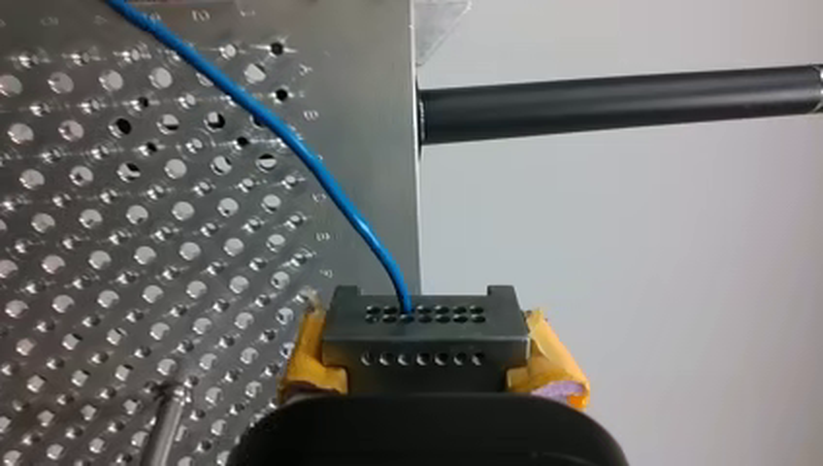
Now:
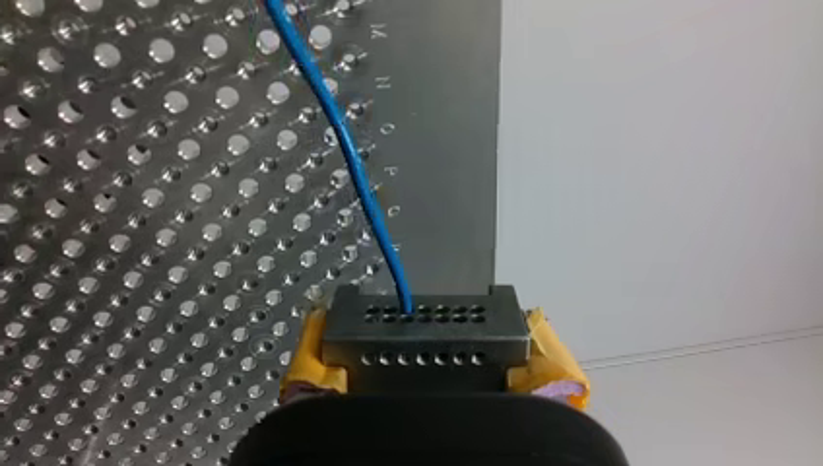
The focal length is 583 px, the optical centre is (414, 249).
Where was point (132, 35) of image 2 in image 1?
out of view
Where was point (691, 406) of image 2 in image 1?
out of view
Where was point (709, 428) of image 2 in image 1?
out of view
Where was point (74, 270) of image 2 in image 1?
out of view
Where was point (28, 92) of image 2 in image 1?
out of view
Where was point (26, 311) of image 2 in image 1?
out of view
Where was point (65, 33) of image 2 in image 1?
out of view
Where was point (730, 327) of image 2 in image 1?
out of view
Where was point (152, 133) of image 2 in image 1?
out of view
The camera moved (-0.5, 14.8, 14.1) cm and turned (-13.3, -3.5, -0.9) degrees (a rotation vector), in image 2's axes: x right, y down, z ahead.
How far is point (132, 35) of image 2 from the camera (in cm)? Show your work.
In image 1: out of view, so can't triangulate
Depth by eye: about 21.9 cm
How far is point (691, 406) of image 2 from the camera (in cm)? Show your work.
In image 1: out of view, so can't triangulate
Depth by eye: about 115.8 cm
